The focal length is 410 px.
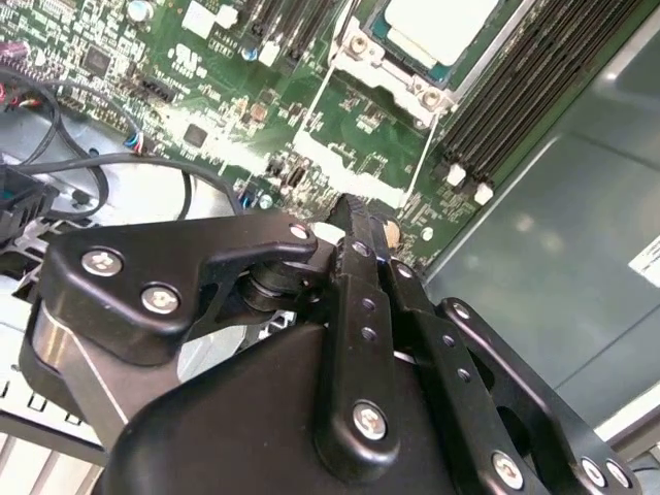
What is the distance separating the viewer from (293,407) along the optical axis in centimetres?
6.5

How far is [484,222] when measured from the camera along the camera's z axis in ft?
0.80

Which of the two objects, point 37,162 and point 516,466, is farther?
point 37,162

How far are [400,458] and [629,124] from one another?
19.1cm

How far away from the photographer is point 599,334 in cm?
14.5

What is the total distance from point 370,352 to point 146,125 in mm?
199

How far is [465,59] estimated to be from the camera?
208mm

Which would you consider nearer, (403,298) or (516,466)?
(516,466)

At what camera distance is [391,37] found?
0.20 meters

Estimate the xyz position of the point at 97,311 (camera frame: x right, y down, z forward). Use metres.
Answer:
(-0.036, 0.010, 0.064)

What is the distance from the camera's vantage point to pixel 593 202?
178 millimetres

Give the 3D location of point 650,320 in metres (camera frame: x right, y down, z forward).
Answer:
(0.106, 0.025, 0.133)

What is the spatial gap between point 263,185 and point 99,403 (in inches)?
7.34

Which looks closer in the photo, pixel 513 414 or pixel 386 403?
pixel 386 403

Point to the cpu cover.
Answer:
[397,80]

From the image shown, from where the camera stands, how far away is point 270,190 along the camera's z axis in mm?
240

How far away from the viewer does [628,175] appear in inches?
6.64

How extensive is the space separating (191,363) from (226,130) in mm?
123
